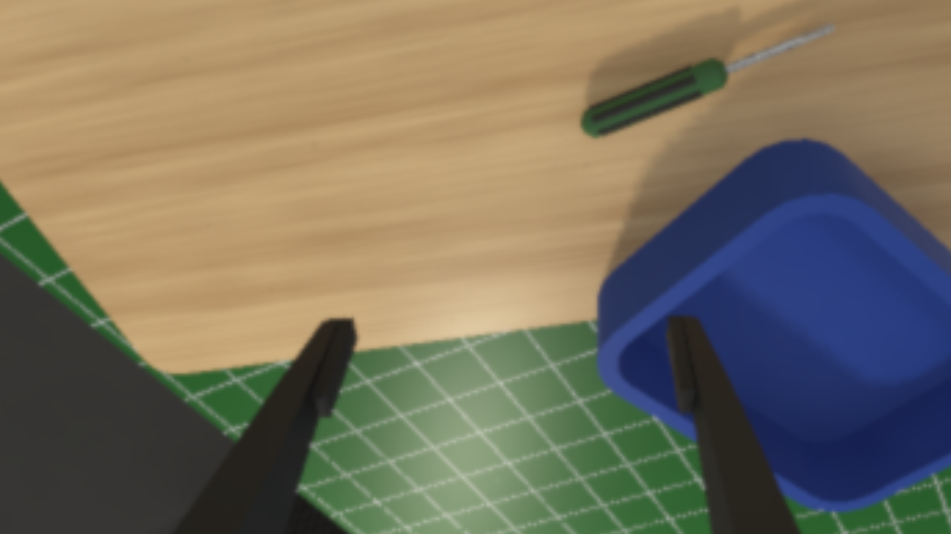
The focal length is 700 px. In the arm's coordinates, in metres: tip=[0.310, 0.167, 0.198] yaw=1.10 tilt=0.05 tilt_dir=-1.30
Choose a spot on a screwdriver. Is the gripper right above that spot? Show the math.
Screwdriver: pixel (678, 89)
Going straight down, the gripper lands at: (550, 38)
Gap right in the image ≈ 0.042 m
Gap up in the image ≈ -0.014 m
Image right, in the arm's axes = (cos(yaw), sin(yaw)) = (cos(1.10), sin(1.10)) = (0.454, 0.891)
Image up, in the arm's axes = (-sin(yaw), cos(yaw)) = (-0.891, 0.454)
Move = gap right × image right + gap up × image up = 0.042 × (0.454, 0.891) + (-0.014) × (-0.891, 0.454) = (0.032, 0.031) m
Goal = tip + move = (0.310, 0.167) + (0.032, 0.031) = (0.342, 0.198) m
Distance to move = √(0.032² + 0.031²) = 0.045 m
Lined up (within 0.02 m)? 0.045 ≥ 0.02, so no
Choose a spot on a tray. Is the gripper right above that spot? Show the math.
Tray: pixel (825, 330)
Going straight down, the gripper lands at: (550, 38)
Gap right in the image ≈ 0.114 m
Gap up in the image ≈ -0.129 m
Image right, in the arm's axes = (cos(yaw), sin(yaw)) = (cos(1.10), sin(1.10)) = (0.454, 0.891)
Image up, in the arm's axes = (-sin(yaw), cos(yaw)) = (-0.891, 0.454)
Move = gap right × image right + gap up × image up = 0.114 × (0.454, 0.891) + (-0.129) × (-0.891, 0.454) = (0.167, 0.043) m
Goal = tip + move = (0.310, 0.167) + (0.167, 0.043) = (0.477, 0.210) m
Distance to move = √(0.167² + 0.043²) = 0.172 m
Lined up (within 0.02 m)? 0.172 ≥ 0.02, so no
